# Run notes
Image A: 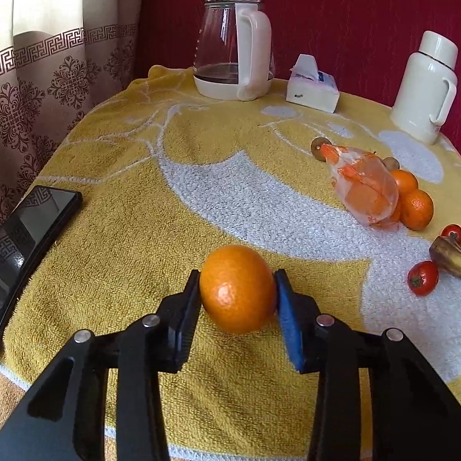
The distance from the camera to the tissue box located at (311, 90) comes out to 35 cm.
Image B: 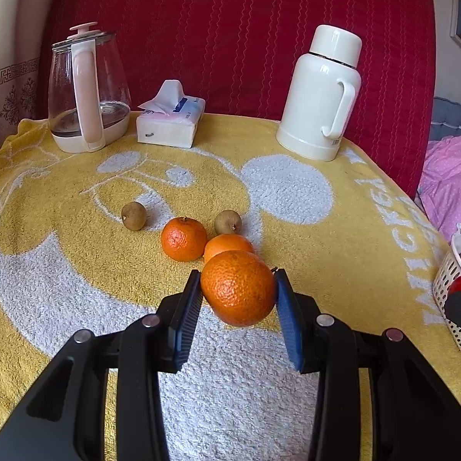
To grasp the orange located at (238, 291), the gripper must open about 3 cm.
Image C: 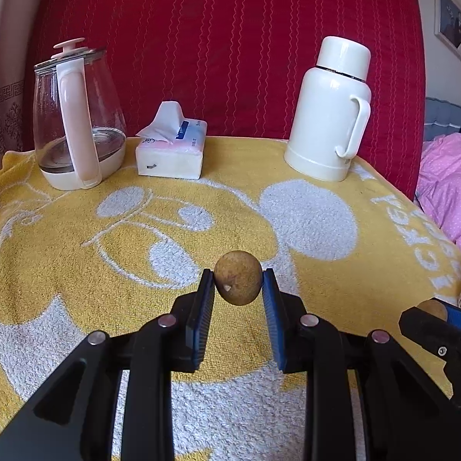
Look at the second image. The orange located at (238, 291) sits 10 cm from the camera.
